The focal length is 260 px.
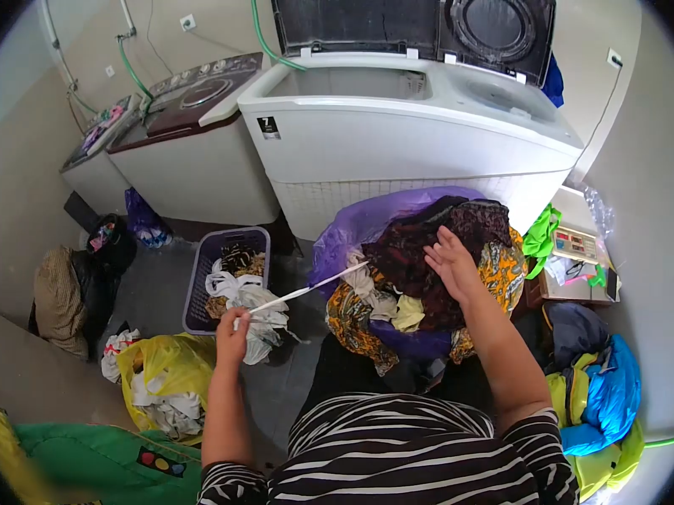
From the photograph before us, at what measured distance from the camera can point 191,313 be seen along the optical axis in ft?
3.554

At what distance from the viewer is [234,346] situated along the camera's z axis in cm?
42.3

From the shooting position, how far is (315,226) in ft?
3.357

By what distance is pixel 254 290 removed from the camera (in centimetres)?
100.6

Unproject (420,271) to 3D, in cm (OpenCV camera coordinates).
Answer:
(17.0, 3.8, 50.7)

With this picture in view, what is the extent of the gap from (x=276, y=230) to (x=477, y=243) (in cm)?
119.8

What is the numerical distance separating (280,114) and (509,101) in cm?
65.7

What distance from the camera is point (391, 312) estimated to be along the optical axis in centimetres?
56.9

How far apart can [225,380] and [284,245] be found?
3.706ft

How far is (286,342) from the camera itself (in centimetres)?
123.2

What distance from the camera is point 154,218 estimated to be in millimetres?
1439

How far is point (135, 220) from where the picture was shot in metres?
1.366

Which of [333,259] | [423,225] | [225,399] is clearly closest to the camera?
[225,399]

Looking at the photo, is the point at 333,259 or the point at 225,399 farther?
the point at 333,259

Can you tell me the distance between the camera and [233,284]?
112.9 cm

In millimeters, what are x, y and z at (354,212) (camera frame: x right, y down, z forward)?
(42, -98, 636)

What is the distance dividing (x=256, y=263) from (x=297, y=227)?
0.997ft

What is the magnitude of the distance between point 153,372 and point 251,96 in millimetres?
1000

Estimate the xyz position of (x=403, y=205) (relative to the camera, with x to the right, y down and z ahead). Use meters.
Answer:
(0.149, -0.106, 0.568)

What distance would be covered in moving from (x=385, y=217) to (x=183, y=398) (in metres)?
0.990

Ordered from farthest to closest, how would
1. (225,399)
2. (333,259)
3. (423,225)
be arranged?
1. (333,259)
2. (423,225)
3. (225,399)
